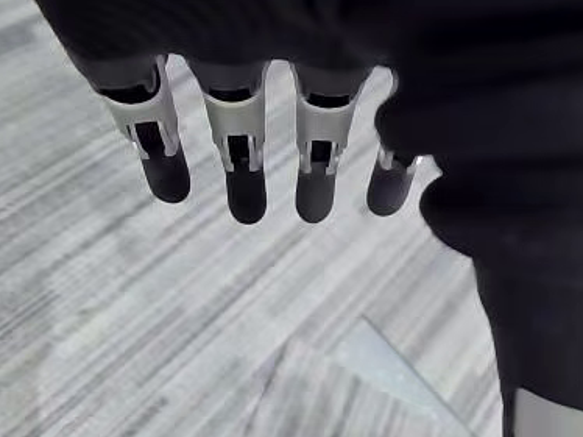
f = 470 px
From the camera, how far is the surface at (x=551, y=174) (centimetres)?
7.4 cm.
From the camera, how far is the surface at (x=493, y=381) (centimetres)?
71.8 cm.
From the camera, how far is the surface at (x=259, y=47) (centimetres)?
7.2 cm.
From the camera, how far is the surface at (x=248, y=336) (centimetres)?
62.2 cm.
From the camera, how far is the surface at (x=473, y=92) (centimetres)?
7.3 cm.
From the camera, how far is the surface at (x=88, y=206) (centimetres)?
63.6 cm.
